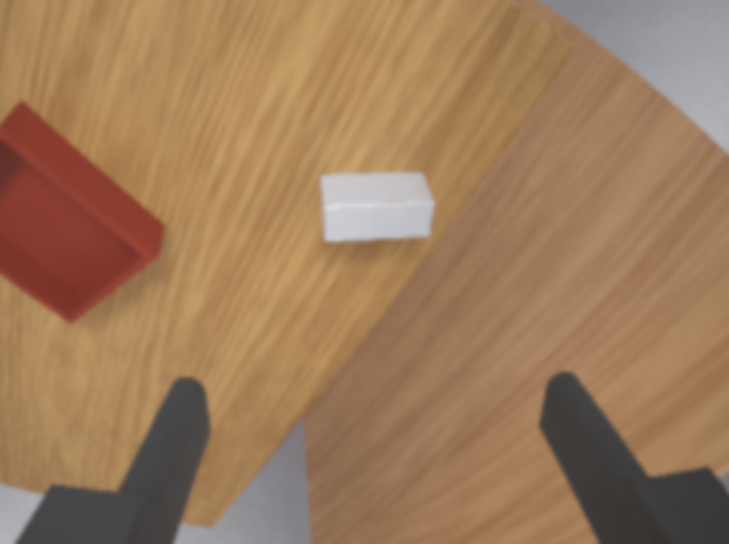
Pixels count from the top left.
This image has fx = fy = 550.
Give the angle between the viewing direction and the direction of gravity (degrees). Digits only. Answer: 44
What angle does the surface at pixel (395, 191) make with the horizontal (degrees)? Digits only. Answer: 88
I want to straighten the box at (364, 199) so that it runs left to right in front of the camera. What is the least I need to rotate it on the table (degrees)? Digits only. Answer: 2
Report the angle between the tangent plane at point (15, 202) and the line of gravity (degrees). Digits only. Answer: 90
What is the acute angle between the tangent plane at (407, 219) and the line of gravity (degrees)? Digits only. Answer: 89
